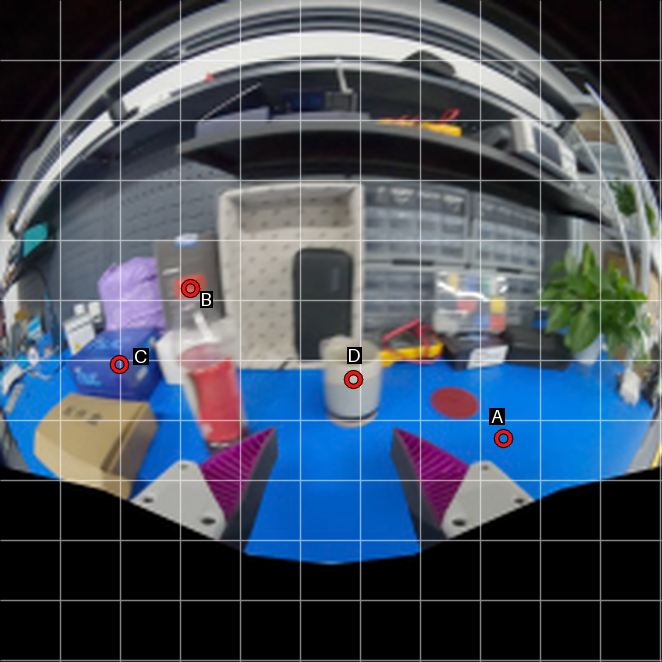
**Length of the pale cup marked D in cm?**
Approx. 12.1 cm

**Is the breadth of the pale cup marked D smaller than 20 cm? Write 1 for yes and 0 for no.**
1

